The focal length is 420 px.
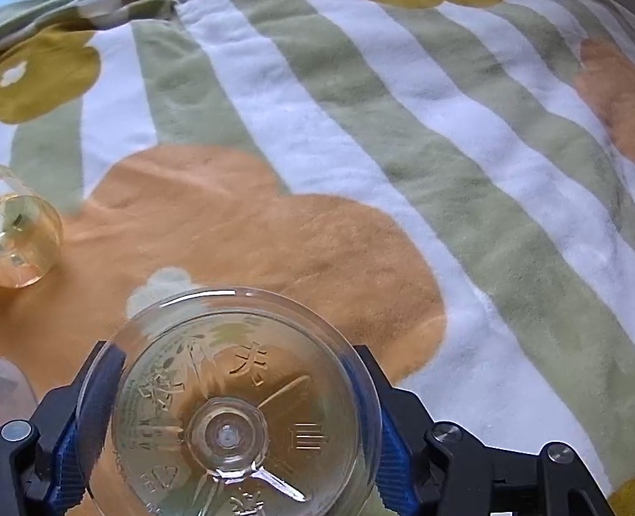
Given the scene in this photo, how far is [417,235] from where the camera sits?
24.3 cm

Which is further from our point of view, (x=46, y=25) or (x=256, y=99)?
(x=46, y=25)

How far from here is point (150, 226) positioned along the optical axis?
248mm

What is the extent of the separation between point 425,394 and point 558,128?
0.290 m

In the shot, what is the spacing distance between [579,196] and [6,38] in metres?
0.698

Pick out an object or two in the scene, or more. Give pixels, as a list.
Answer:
- small yellowish glass [8,231]
- clear plastic cup [234,434]

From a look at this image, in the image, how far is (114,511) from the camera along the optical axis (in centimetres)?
6.2

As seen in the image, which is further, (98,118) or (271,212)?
(98,118)

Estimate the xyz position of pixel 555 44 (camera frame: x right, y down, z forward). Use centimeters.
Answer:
(31.1, -25.3, 40.7)

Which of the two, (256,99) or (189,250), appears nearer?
(189,250)

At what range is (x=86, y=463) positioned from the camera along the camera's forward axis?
64 mm

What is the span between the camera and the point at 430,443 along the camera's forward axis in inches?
3.05

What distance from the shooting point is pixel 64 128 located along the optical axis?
0.313 m

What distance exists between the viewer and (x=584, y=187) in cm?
27.5

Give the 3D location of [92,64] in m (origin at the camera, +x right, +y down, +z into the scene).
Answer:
(-0.244, -0.221, 0.381)

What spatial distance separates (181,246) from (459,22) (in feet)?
1.351

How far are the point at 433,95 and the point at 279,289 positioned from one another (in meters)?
0.255

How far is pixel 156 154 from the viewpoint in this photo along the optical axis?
0.294 metres
